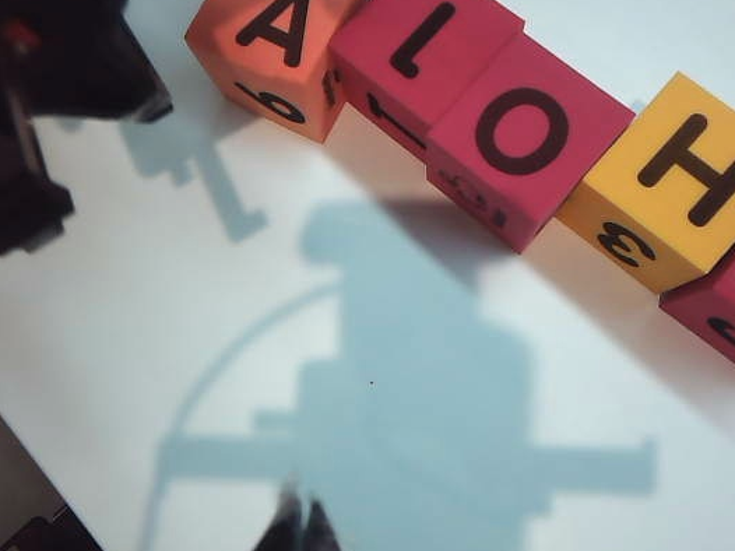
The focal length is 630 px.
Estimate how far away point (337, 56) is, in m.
0.235
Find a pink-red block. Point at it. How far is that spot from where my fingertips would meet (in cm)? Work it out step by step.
Where the fingertips would meet: pixel (303, 515), depth: about 9.6 cm
Pink-red block: pixel (412, 49), depth: about 23.0 cm
Ahead = object depth - fingertip depth = 23.0 - 9.6 = 13.4 cm
Right of the fingertips: about 2.7 cm
Down from the fingertips: about -11.6 cm
Distance = sqrt(ahead^2 + right^2 + down^2) = sqrt(13.4^2 + 2.7^2 + (-11.6)^2) = 17.9 cm
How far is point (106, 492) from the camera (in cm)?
26.3
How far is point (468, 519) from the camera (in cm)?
24.6
